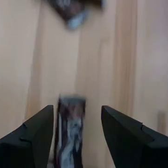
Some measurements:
gap between jaw tips and the dark brown candy located at [70, 130]? Roughly is fine.
4 centimetres
